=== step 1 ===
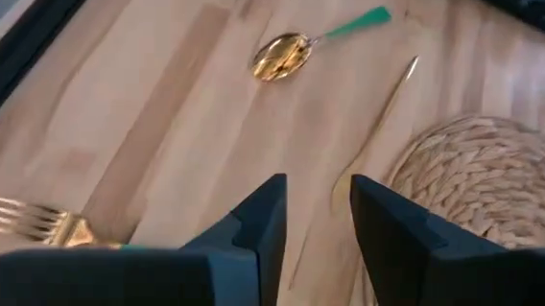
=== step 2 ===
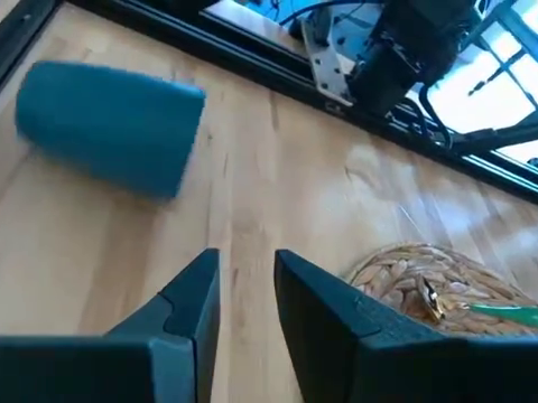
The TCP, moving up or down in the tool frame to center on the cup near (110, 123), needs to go 3 cm up.
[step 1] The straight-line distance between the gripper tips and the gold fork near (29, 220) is 25 cm.
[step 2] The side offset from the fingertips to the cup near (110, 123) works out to 7 cm left.
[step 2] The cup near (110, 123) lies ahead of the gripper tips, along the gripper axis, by 11 cm.
